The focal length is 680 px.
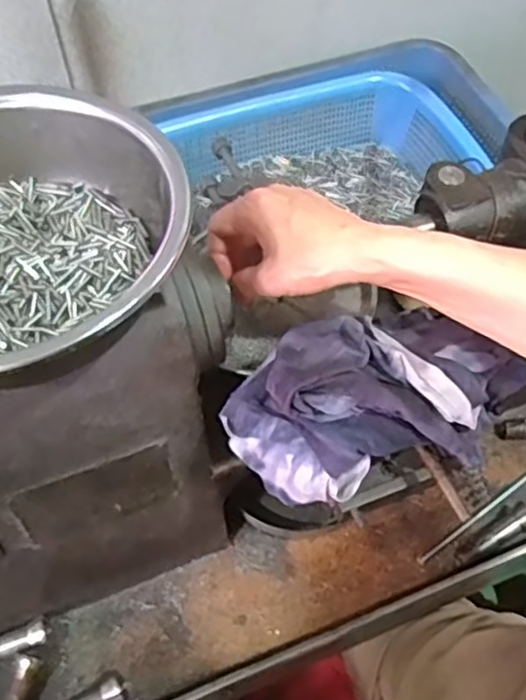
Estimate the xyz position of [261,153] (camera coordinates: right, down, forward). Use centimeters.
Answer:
(-0.2, -21.3, 73.9)

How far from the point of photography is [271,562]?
57.1cm

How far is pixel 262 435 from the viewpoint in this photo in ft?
1.31

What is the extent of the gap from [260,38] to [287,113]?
126mm

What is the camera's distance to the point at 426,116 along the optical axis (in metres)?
0.73

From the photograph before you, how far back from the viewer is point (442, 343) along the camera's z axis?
402 millimetres

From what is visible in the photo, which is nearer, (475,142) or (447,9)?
(475,142)

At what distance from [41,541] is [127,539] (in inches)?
2.57

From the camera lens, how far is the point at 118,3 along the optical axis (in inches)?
27.83

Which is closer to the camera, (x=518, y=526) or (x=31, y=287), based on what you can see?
(x=31, y=287)

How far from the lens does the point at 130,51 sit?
752 millimetres

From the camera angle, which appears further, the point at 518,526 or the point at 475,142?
the point at 475,142

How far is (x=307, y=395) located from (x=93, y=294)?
0.418 ft

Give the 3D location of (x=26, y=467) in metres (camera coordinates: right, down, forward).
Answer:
(-0.137, 0.069, 0.404)

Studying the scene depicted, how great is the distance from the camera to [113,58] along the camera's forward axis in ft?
2.46

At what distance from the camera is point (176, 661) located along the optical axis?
53.0 centimetres

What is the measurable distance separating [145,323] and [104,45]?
0.49m

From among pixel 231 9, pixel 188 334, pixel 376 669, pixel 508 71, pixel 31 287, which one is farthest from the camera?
pixel 508 71

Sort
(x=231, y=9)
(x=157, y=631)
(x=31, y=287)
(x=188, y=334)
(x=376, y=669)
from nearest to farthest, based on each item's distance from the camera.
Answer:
(x=31, y=287) → (x=188, y=334) → (x=157, y=631) → (x=376, y=669) → (x=231, y=9)

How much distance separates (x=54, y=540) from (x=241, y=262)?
0.733 feet

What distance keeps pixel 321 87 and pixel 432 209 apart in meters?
0.33

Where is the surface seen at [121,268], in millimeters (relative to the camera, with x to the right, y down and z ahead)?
(-74, -43, 359)

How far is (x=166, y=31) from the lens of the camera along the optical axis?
2.442 feet
